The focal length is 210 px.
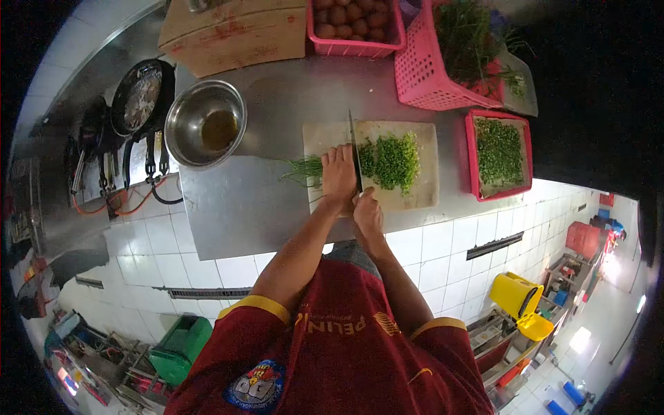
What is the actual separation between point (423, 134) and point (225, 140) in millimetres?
507

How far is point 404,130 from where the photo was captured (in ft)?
1.628

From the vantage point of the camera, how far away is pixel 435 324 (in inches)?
12.54

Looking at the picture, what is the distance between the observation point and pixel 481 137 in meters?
0.526

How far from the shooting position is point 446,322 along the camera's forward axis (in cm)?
30.9

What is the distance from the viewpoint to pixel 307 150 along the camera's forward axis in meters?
0.475

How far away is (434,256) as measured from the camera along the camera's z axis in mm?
1517

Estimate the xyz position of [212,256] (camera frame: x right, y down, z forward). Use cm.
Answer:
(-31.1, 11.6, 48.6)

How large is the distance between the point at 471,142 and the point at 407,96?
249mm

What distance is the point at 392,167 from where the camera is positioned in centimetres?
49.9

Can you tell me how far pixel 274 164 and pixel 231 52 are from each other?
32.9 cm

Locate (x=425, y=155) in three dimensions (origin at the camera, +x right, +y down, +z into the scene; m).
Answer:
(0.249, -0.149, 0.512)

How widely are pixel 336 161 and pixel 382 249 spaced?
0.689ft

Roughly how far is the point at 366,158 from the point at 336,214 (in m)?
0.156

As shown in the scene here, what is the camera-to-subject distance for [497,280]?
67.02 inches

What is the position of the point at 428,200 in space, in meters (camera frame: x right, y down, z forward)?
(0.264, -0.031, 0.536)

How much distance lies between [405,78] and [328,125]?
0.731 feet

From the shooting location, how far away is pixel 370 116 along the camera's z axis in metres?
0.484
